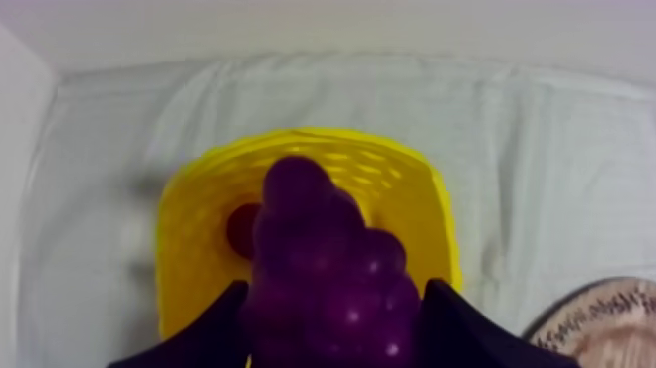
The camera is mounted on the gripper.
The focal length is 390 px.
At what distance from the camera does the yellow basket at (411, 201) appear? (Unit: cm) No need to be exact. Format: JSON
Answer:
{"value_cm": 28}
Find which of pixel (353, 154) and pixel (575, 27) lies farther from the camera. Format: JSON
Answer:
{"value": "pixel (575, 27)"}
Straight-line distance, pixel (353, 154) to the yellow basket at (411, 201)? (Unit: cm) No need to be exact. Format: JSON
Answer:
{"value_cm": 6}
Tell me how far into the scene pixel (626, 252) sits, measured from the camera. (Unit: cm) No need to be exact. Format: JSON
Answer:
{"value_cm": 34}
